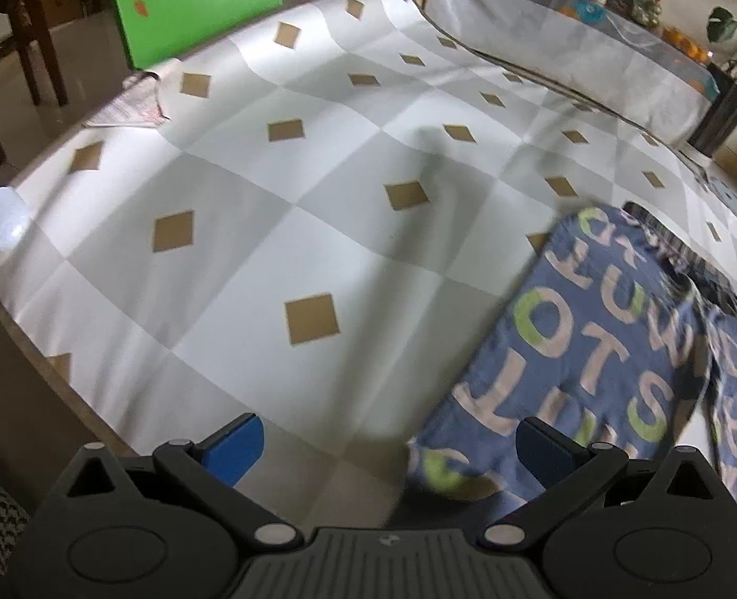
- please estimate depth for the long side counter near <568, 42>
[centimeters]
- Around 113.2 centimeters.
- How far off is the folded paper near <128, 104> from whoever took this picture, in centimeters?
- Roughly 37.3 centimeters.
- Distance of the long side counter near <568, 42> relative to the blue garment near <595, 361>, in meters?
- roughly 1.473 meters
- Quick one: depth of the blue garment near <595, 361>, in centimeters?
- Looks like 30.4 centimeters.
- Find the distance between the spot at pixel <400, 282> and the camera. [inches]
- Looks like 13.8 inches.
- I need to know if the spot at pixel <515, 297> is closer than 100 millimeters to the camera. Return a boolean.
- False
